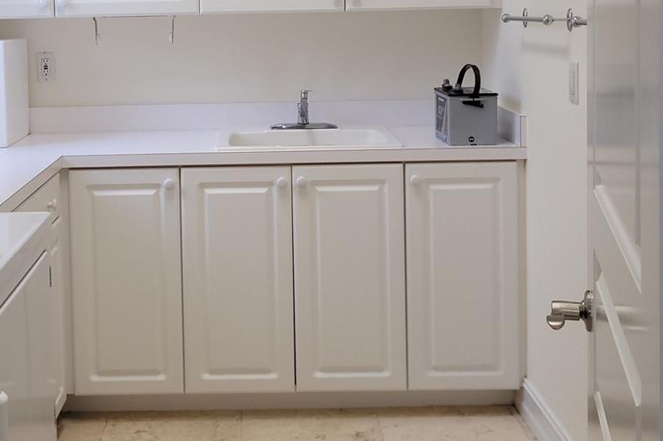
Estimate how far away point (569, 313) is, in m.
1.56
